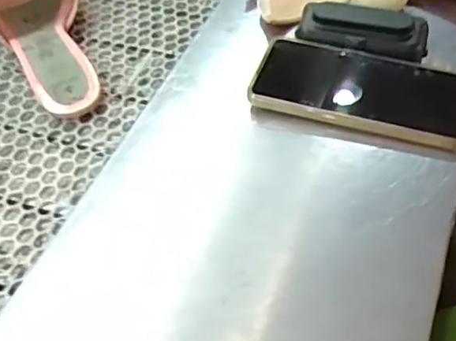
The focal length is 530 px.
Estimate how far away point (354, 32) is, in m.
0.433
